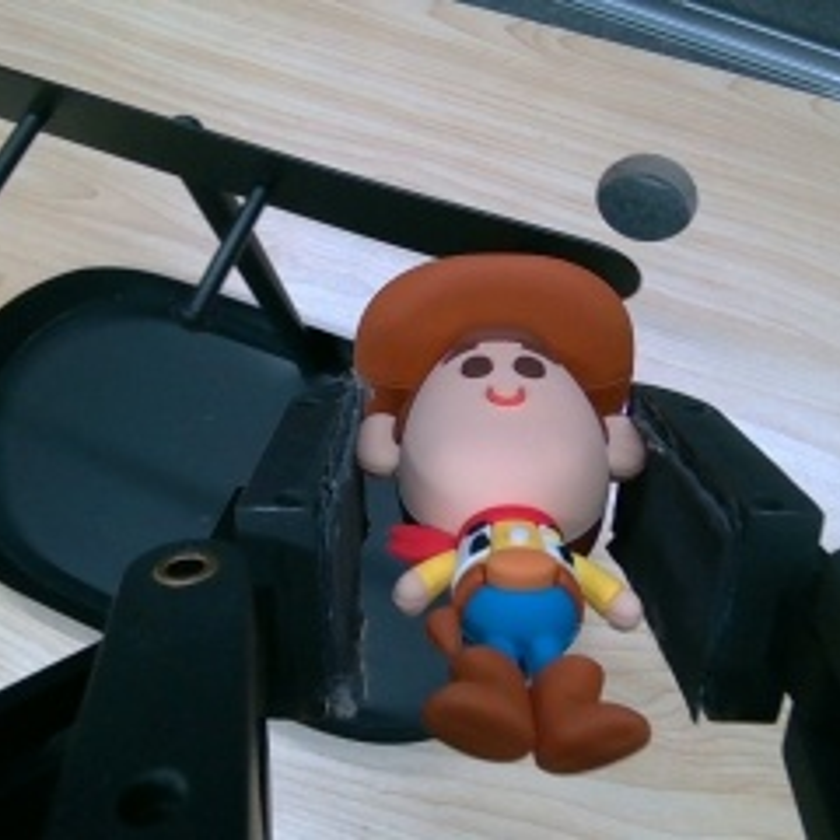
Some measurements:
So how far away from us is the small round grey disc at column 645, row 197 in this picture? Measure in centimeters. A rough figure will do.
approximately 38 cm
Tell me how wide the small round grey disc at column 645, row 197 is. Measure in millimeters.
approximately 50 mm
